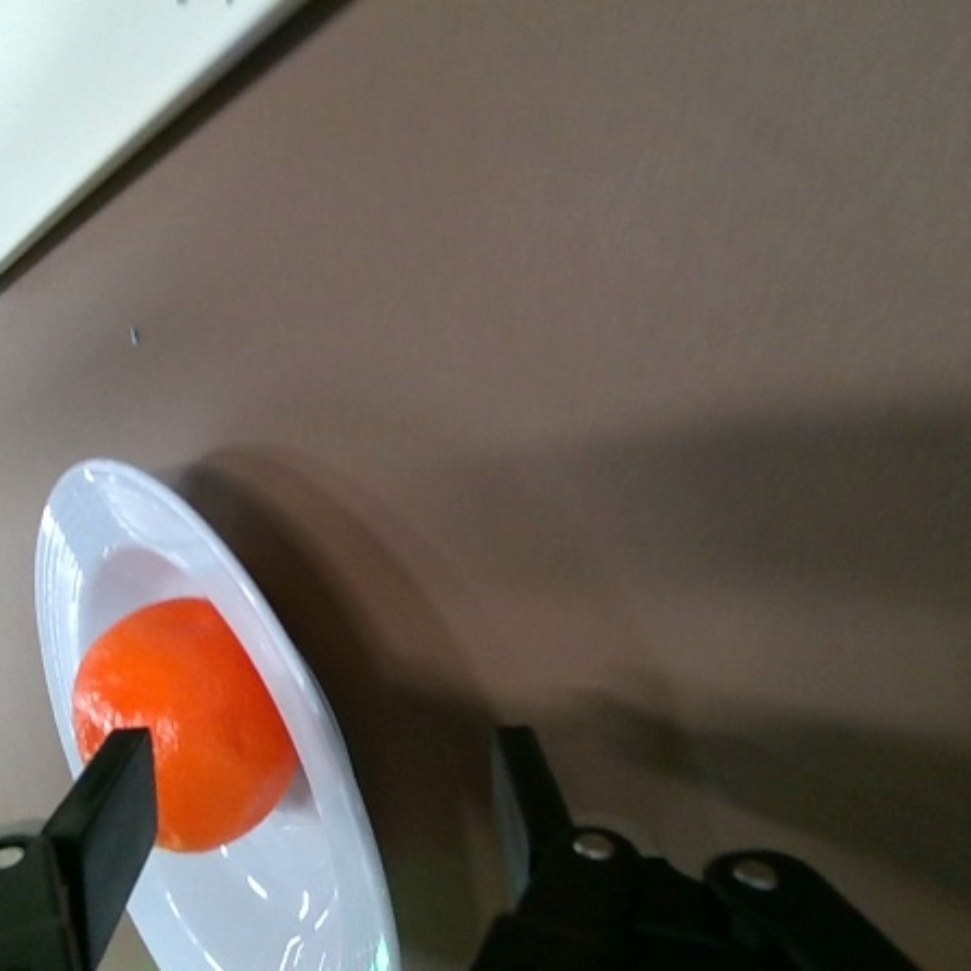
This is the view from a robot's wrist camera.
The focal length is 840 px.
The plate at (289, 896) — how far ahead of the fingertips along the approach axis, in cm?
10.2

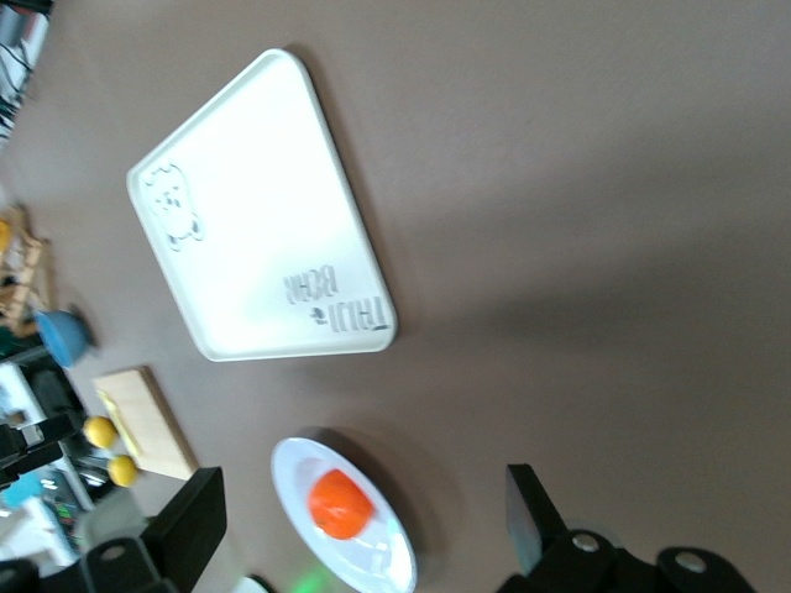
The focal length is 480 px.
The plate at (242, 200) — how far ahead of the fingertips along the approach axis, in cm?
34.3

